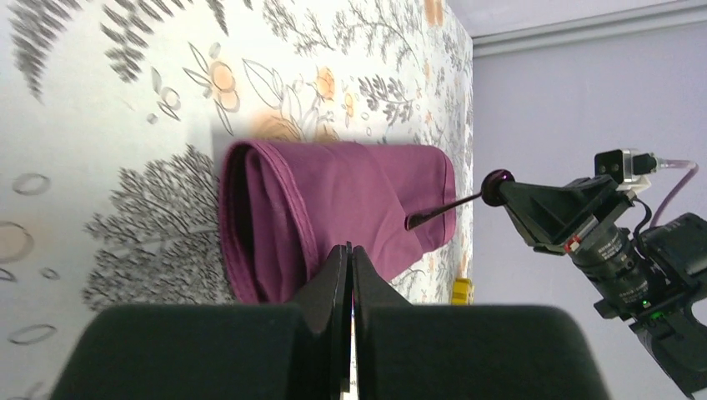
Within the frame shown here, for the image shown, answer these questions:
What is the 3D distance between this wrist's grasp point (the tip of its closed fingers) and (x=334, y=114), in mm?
87

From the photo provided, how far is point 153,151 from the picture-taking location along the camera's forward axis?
0.355 feet

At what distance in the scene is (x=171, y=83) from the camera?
11.3 centimetres

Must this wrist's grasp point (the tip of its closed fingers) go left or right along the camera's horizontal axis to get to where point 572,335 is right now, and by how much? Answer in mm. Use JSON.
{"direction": "right", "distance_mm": 22}

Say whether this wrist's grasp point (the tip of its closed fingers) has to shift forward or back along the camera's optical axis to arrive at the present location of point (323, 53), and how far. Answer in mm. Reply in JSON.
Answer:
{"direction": "forward", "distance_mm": 40}

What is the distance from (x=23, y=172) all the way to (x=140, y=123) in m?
0.031

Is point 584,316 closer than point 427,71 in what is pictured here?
No

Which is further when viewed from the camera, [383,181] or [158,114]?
[383,181]

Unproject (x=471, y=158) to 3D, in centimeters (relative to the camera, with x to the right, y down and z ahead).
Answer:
(19.1, -7.4, 58.8)

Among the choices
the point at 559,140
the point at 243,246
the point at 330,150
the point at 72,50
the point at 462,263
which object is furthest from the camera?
the point at 559,140

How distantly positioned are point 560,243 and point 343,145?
0.945ft

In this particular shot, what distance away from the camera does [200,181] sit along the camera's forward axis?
123 millimetres

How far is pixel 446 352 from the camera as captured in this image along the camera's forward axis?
0.031 m

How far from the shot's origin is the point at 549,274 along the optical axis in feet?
2.076

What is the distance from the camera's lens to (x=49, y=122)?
8.5cm

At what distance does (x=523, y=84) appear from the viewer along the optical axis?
60.7 cm

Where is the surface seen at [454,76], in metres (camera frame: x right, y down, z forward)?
(0.130, -0.167, 0.467)

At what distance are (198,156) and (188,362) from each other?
0.104 m

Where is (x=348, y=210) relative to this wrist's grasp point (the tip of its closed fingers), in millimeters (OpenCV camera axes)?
(-1, -16, 25)

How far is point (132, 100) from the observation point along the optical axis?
102 mm

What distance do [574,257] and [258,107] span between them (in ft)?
1.251

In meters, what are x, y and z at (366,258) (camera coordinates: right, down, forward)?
(0.004, 0.019, 0.123)

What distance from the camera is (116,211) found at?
0.324 feet

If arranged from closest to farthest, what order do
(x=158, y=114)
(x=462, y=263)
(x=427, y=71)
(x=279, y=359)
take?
(x=279, y=359)
(x=158, y=114)
(x=427, y=71)
(x=462, y=263)

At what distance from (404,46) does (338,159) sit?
177 mm

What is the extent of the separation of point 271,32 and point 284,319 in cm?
15.0

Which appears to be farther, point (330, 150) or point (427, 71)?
point (427, 71)
